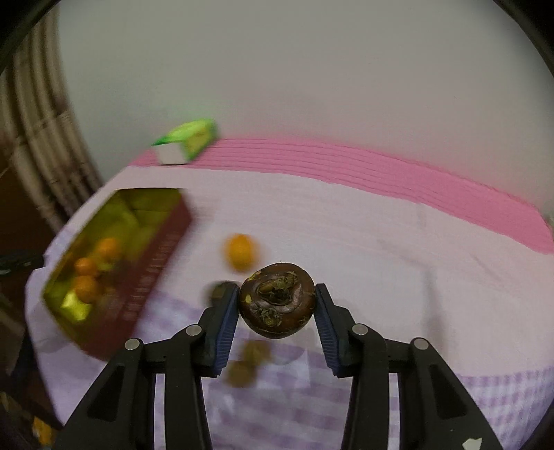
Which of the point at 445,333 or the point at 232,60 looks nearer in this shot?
the point at 445,333

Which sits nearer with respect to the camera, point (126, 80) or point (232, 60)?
point (232, 60)

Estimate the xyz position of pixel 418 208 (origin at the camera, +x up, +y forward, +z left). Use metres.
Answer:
(0.040, 0.261, -0.210)

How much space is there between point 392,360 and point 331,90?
419mm

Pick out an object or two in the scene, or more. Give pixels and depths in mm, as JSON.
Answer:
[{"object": "dark brown round fruit", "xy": [277, 300], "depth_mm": 101}, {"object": "orange citrus fruit", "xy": [240, 253], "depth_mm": 206}, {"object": "gold-lined tin", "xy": [115, 214], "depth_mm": 301}]

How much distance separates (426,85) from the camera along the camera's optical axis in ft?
0.78

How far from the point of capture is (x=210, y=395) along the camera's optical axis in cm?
13.5

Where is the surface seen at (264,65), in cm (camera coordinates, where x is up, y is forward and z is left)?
(33.6, 32.5, 2.3)

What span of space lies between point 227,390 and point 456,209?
394 mm

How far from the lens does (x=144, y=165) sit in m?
0.46

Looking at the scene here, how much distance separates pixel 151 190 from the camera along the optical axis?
27.2 centimetres

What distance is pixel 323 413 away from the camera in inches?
4.71

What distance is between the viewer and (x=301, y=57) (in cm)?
29.3

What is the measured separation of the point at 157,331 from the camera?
0.18 metres

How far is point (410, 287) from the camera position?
0.18 m

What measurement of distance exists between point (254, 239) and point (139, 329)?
0.17m

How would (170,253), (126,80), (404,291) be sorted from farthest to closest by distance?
(126,80) → (170,253) → (404,291)

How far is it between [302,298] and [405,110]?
1.309 ft
